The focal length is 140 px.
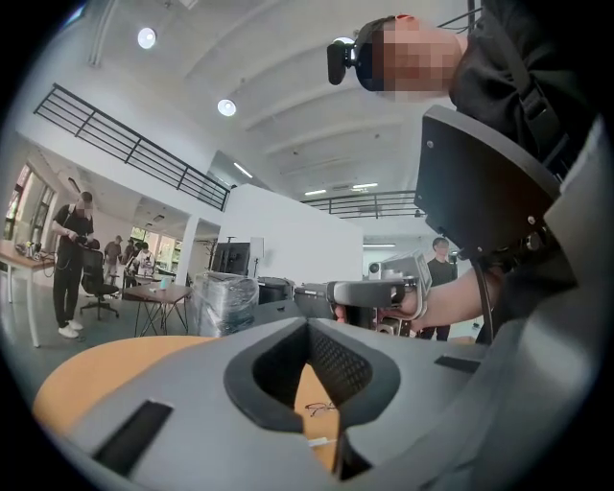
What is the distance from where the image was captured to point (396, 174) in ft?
21.267

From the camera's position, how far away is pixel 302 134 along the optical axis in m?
5.611

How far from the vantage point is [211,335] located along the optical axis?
134.7 centimetres

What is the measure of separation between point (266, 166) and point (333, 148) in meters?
3.670

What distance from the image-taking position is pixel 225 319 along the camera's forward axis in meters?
1.397

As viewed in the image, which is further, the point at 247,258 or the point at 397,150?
the point at 397,150

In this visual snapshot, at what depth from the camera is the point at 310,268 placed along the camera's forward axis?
3.292 meters

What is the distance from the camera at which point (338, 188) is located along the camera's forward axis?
863.5cm

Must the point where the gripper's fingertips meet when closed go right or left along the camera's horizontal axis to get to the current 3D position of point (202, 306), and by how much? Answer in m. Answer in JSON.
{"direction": "left", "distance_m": 1.277}

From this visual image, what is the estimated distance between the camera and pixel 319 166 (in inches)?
285.42

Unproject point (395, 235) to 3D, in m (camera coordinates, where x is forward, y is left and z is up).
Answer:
(4.410, -2.998, 0.240)

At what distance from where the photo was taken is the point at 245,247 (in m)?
3.659

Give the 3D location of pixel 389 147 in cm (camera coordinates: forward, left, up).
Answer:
(524.1, -372.3, 426.6)

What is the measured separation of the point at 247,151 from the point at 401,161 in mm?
7465

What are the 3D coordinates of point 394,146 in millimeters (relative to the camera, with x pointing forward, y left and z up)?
(5114, -3901, 4270)

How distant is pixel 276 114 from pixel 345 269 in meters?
6.511

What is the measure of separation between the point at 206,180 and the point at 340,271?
19.003ft

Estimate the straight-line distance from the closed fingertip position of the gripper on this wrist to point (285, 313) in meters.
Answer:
1.481

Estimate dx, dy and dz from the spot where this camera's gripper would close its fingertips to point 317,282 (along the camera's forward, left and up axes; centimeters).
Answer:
(304.3, -22.8, -83.9)

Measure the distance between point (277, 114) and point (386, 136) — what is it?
4.627 meters

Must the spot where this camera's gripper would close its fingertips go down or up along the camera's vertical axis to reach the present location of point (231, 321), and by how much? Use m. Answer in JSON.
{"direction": "down", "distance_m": 0.860}

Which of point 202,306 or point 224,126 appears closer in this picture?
point 202,306

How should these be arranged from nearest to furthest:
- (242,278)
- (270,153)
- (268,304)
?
(268,304) → (242,278) → (270,153)

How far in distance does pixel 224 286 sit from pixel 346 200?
5.393m

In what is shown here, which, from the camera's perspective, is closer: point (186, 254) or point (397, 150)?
point (186, 254)

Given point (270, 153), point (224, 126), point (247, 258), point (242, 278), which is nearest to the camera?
point (242, 278)

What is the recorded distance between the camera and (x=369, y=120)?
4.409 meters
